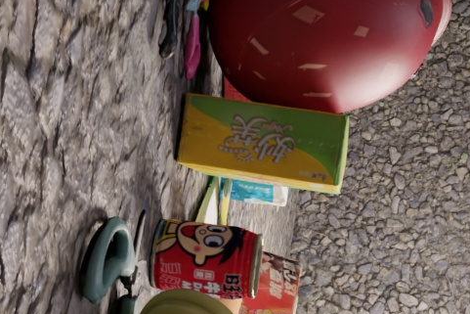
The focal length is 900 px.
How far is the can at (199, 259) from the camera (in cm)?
81.4
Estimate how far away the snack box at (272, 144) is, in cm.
92.8
